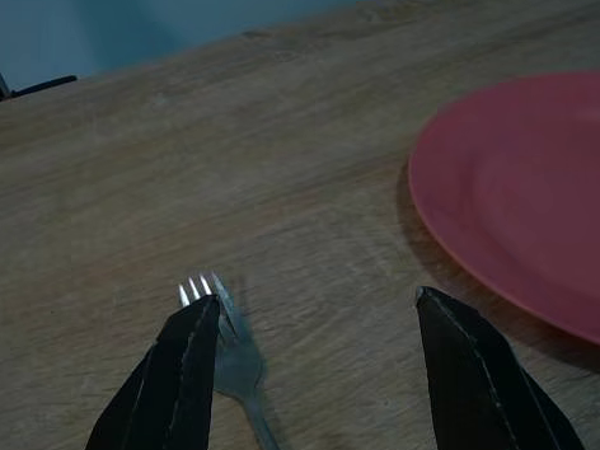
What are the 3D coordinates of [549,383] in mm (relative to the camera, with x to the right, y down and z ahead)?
(86, 55, 181)

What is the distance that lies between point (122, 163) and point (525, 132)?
226mm

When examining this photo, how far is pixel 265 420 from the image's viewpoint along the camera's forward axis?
0.18 meters

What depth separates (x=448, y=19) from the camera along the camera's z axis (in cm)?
42.1

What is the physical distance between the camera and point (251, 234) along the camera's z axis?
0.821 feet

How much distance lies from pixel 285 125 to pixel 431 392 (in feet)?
0.81

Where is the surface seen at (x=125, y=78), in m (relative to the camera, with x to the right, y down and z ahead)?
(-0.132, -0.111, 0.392)

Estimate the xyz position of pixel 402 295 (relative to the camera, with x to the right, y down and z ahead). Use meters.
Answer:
(0.042, 0.029, 0.215)

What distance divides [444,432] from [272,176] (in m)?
0.21

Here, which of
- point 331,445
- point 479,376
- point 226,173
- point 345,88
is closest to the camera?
point 479,376

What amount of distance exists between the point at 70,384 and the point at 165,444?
0.15 metres

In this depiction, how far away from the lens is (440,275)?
0.729ft

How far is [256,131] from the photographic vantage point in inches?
12.65

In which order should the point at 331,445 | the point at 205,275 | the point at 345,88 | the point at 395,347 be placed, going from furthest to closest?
the point at 345,88
the point at 205,275
the point at 395,347
the point at 331,445

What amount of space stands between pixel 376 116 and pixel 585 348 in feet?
0.60

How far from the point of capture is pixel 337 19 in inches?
17.34

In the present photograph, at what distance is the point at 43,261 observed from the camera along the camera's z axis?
250 millimetres

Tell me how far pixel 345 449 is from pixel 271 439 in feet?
0.08

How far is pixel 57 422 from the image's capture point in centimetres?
18.6

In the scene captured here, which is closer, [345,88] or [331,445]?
[331,445]

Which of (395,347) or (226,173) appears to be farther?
(226,173)

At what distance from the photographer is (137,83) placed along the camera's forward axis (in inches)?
15.14
